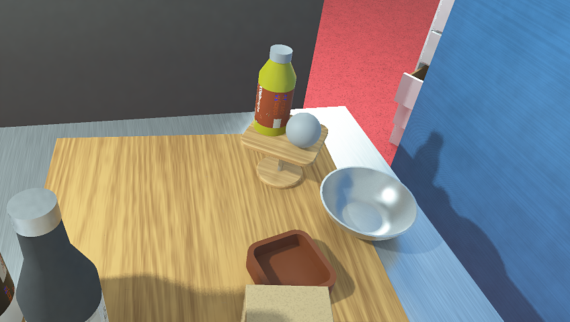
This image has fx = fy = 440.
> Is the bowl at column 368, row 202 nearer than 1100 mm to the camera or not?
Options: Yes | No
Yes
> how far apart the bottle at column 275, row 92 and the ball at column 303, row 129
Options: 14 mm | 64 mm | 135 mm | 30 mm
64 mm
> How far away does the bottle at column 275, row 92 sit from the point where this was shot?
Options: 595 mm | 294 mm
595 mm
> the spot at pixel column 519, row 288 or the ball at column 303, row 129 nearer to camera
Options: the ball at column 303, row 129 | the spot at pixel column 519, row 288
the ball at column 303, row 129
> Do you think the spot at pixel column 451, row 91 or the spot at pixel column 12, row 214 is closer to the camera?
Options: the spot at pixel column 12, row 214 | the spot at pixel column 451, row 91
the spot at pixel column 12, row 214
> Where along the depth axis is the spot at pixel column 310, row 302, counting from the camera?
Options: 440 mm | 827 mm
440 mm
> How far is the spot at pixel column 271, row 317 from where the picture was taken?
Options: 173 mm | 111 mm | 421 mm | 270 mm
421 mm
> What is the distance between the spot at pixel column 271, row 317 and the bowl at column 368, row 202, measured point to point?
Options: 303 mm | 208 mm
303 mm
